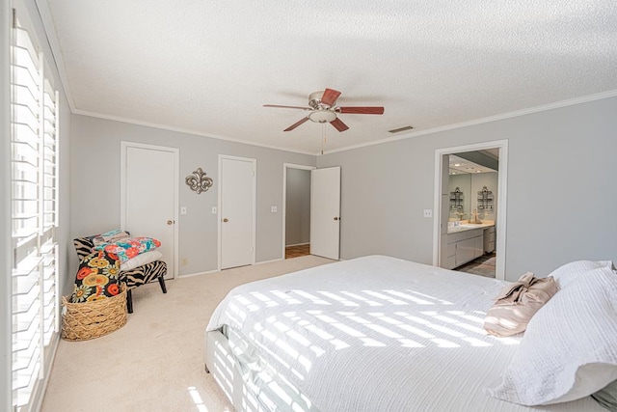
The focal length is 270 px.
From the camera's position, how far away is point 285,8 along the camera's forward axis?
1.56 meters

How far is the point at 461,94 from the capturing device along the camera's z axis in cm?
271

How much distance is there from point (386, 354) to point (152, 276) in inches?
117

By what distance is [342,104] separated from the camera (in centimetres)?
294

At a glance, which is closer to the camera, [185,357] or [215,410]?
[215,410]

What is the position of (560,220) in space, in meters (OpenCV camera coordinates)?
(2.78, 0.16, 2.93)

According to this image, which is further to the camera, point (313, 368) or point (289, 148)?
point (289, 148)

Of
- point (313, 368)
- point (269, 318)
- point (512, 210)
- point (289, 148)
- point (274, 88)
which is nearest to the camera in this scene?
point (313, 368)

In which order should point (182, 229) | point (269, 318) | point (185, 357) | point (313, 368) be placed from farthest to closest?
point (182, 229), point (185, 357), point (269, 318), point (313, 368)

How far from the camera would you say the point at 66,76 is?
243 cm

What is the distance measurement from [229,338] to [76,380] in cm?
116

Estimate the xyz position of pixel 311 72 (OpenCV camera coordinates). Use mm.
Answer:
(29, -1139, 2273)

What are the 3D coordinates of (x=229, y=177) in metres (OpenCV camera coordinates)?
(-1.38, -0.51, 4.65)

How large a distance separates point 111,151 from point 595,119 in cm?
564

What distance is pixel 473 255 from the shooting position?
5.30 m

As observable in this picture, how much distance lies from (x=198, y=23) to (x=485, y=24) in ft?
5.95

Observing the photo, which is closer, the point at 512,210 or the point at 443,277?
the point at 443,277

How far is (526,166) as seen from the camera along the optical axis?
316cm

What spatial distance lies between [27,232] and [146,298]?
2.37 m

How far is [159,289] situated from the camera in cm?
360

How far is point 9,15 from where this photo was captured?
3.35 feet

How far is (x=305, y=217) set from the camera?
7672 mm

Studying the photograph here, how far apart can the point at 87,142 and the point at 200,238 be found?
1.96 m
